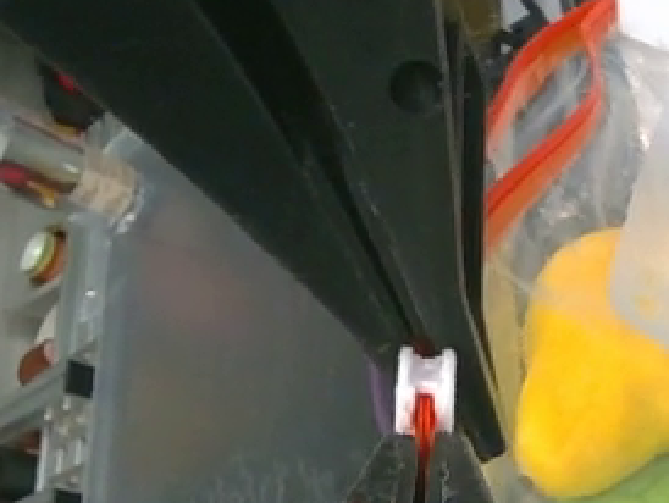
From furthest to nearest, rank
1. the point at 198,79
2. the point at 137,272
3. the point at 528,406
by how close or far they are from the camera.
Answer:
the point at 137,272 > the point at 528,406 > the point at 198,79

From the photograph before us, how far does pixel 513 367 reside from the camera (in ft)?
0.821

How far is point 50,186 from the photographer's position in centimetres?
88.0

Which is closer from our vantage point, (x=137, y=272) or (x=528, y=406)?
(x=528, y=406)

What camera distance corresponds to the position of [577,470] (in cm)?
24.6

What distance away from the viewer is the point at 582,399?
0.799 feet

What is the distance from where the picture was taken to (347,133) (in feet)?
0.456

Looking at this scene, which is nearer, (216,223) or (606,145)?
(606,145)

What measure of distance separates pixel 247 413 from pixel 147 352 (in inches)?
6.45

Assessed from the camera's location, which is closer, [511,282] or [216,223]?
[511,282]

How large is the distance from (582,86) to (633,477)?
0.114m

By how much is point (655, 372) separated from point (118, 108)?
0.535 ft

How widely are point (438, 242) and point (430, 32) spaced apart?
0.117 feet

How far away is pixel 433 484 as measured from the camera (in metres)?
0.116

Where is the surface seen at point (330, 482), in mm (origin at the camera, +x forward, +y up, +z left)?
(592, -143, 2)

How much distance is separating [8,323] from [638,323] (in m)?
2.507

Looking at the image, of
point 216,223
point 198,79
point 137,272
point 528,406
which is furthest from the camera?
point 137,272

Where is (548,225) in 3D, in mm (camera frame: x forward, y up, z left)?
(255, 7, -58)

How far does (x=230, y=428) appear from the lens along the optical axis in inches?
27.35

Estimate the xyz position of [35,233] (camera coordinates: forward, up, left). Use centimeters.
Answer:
(272.2, 4.3, 79.5)

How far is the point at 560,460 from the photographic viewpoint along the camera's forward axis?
0.246 metres

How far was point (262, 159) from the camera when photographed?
0.141 metres

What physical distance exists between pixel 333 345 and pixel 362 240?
486 millimetres
